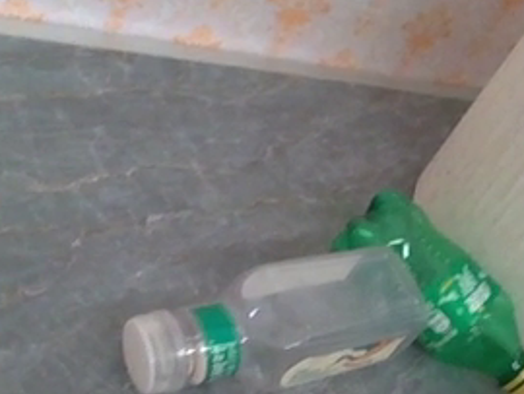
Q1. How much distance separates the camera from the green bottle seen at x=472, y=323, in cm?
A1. The depth is 46.4 centimeters.

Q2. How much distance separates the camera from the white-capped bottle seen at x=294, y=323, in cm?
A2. The depth is 39.6 centimeters.

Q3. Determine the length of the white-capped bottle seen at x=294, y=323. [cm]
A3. 16.4 centimeters, roughly.

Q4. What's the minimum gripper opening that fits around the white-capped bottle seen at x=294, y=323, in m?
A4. Probably around 0.066 meters.

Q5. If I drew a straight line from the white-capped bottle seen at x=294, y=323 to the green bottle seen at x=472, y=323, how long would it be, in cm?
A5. Roughly 12.8 centimeters.

